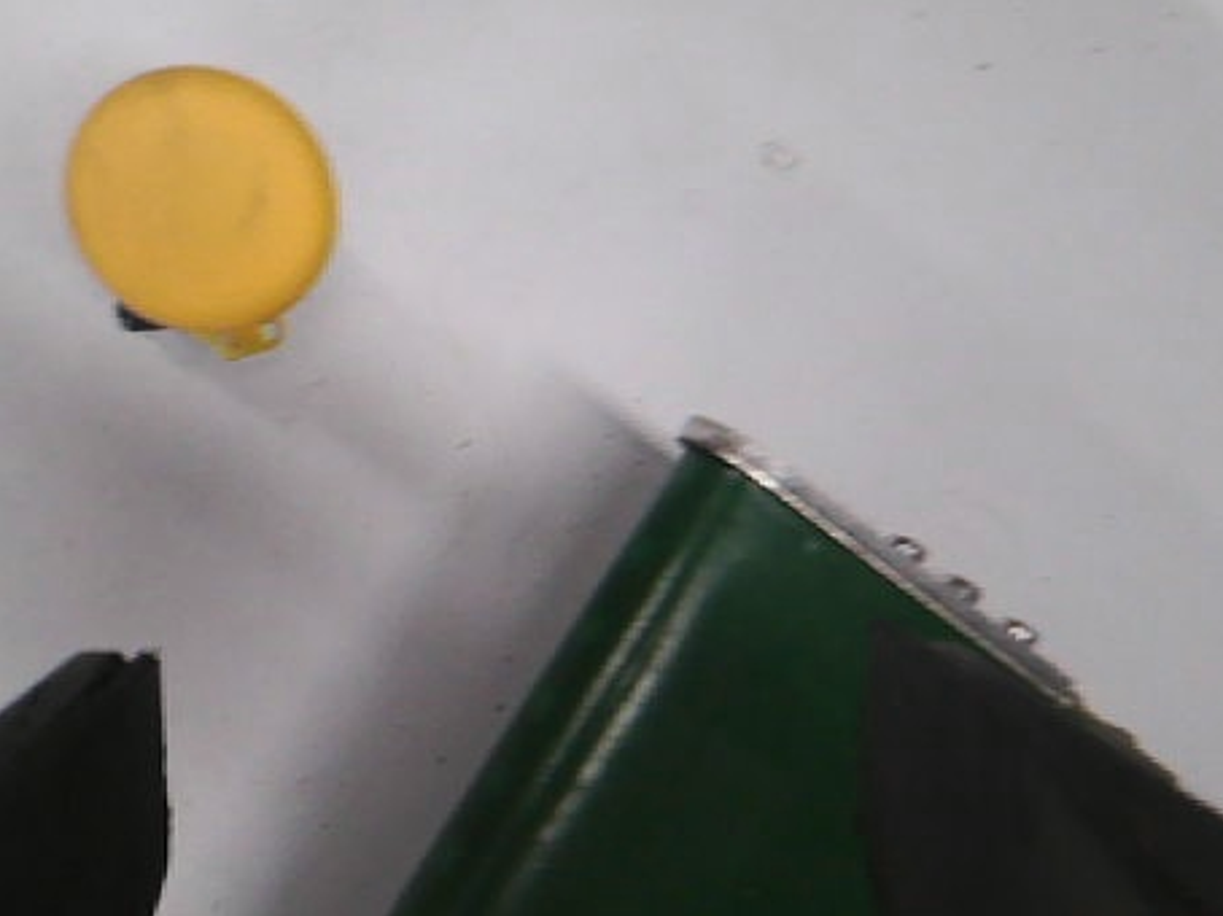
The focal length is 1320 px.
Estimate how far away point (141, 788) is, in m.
0.111
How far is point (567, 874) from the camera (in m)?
0.214
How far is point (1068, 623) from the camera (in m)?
0.320
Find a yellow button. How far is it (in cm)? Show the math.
Location: (203, 195)
Opposite edges: (74, 147), (327, 253)
Span in pixels = √((327 − 74)² + (253 − 147)²) = 274 px
Actual span ≈ 3.8 cm
Depth = focal length × actual span / span in pixels = 1320 × 3.8 / 274 = 18.3 cm
